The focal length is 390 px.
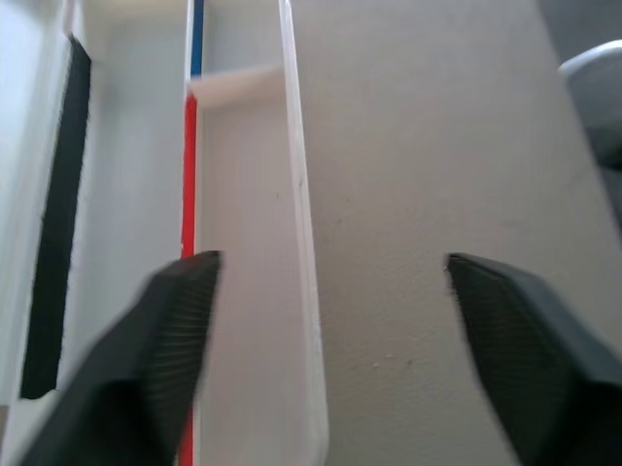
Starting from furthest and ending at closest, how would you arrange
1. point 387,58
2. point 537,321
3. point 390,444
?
1. point 387,58
2. point 390,444
3. point 537,321

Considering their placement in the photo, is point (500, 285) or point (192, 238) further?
point (192, 238)

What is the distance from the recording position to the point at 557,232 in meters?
0.14

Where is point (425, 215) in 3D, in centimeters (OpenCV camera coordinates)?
(4.3, -0.7, 14.6)

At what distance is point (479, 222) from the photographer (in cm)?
14.2

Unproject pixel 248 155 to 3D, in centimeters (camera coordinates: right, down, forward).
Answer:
(-2.5, -3.2, 15.4)

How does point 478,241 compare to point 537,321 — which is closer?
point 537,321

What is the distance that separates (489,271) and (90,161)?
150 millimetres

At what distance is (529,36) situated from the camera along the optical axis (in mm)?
167

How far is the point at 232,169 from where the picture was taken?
152 millimetres

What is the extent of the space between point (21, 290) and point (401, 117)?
151 millimetres

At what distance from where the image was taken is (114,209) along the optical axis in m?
0.15

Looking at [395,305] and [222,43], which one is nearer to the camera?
[395,305]

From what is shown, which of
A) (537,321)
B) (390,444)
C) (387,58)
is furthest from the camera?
(387,58)

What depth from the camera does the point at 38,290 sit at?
12.2cm

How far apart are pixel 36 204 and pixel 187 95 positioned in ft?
0.24

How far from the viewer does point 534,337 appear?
6.6 centimetres

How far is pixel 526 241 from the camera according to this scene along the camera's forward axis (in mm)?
138

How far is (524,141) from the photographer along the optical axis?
0.15 metres

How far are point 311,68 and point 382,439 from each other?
0.15 metres

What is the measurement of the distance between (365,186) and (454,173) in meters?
0.04

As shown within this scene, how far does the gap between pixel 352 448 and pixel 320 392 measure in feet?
0.06

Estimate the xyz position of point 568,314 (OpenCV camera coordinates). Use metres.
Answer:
(0.045, 0.014, 0.066)
